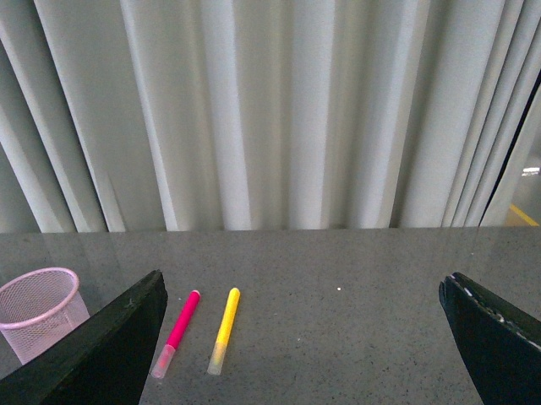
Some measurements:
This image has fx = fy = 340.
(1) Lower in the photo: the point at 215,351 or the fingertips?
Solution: The point at 215,351
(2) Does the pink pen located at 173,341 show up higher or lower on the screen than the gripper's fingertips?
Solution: Lower
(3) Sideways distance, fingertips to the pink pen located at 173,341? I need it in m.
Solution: Left 0.130 m
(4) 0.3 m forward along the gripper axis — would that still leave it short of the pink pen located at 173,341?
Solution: No
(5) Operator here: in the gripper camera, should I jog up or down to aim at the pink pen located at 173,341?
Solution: Down
